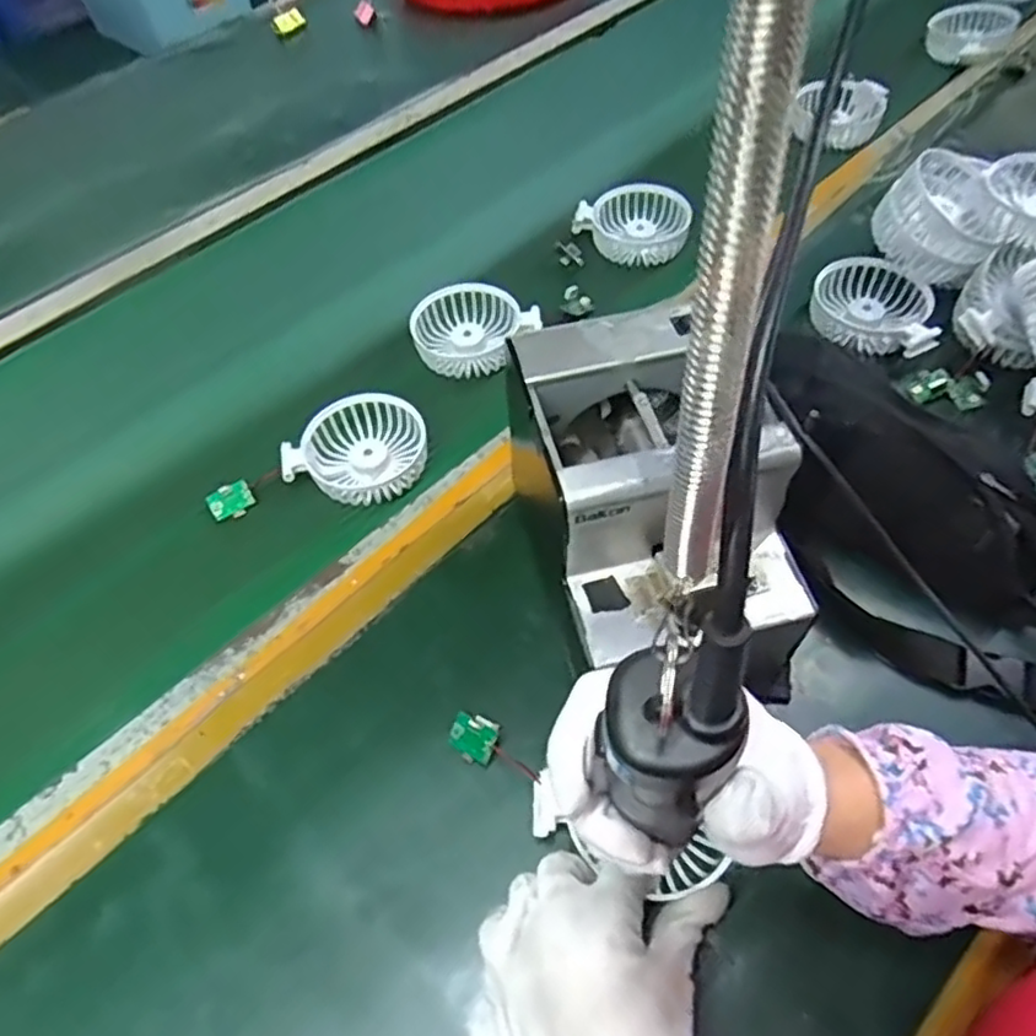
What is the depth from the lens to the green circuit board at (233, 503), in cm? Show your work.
Edges: (209, 512), (252, 491)
Real size parallel to the image plane ≈ 3.5 cm
Apparent size = √((252 − 209)² + (512 − 491)²) = 48 px
Focal length ≈ 770 px
Distance = focal length × real size ÷ apparent size = 770 × 3.5 ÷ 48 = 56.1 cm
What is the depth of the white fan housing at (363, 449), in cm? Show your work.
Edges: (279, 449), (427, 449)
Real size parallel to the image plane ≈ 11.0 cm
Apparent size = 427 − 279 = 148 px
Distance = focal length × real size ÷ apparent size = 770 × 11.0 ÷ 148 = 57.2 cm
